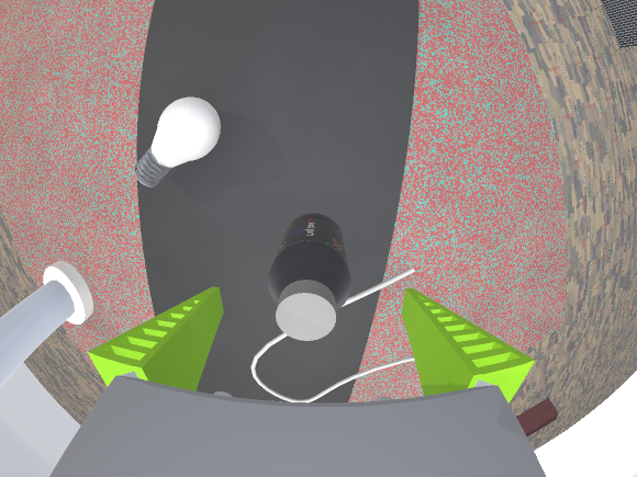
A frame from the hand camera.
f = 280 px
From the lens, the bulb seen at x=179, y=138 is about 16 cm away.
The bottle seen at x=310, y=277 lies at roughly 14 cm from the camera.
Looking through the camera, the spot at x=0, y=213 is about 117 cm away.
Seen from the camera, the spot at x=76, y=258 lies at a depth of 25 cm.
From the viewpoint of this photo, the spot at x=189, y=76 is 18 cm away.
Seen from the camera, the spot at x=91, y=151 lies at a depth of 21 cm.
